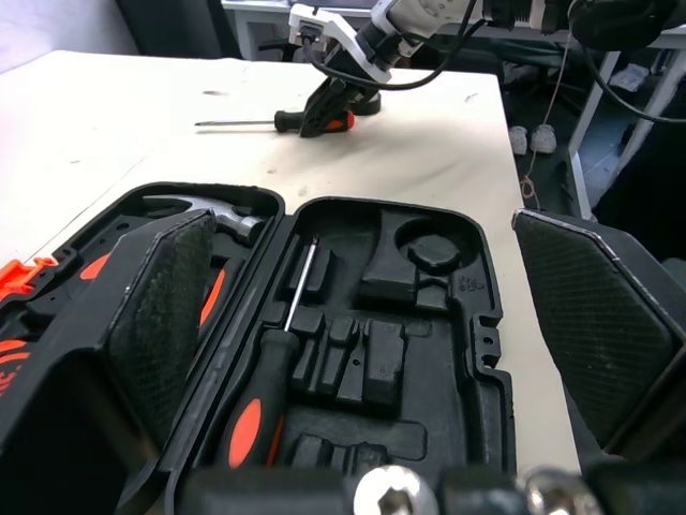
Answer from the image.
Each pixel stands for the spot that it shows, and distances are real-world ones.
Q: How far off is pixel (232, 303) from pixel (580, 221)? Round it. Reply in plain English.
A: The distance is about 20 centimeters.
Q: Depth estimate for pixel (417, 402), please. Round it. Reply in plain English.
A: Close to 23 centimeters.
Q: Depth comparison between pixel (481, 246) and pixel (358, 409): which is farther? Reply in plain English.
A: That would be pixel (481, 246).
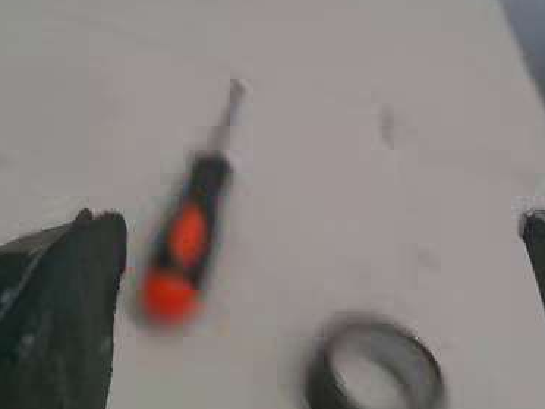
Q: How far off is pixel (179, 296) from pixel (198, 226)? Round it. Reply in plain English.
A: The distance is about 4 centimeters.
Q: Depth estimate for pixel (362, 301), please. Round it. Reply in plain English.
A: Close to 27 centimeters.
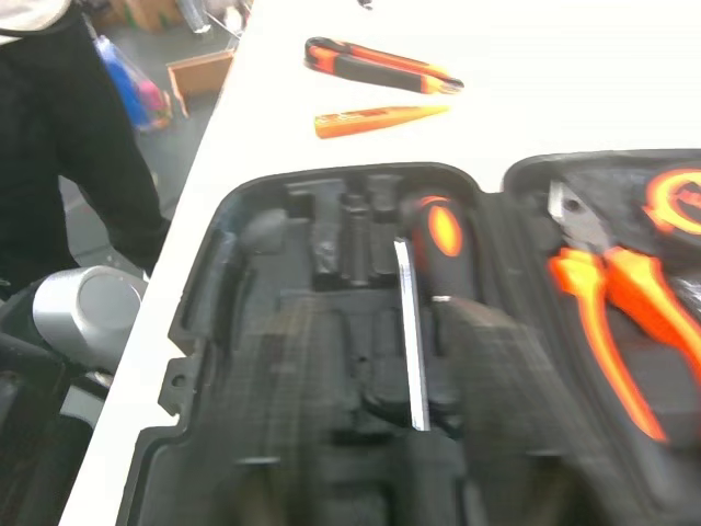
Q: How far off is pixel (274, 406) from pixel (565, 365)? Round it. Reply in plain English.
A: The distance is about 14 centimeters.
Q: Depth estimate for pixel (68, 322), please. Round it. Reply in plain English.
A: Close to 33 centimeters.
